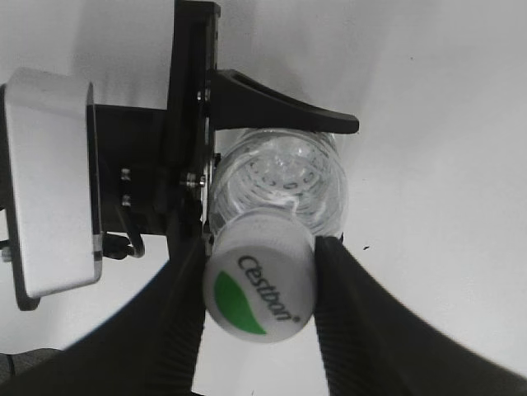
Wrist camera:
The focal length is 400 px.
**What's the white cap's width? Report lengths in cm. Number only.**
3

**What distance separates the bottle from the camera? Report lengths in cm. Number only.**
16

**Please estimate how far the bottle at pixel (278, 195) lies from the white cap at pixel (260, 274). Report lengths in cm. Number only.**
6

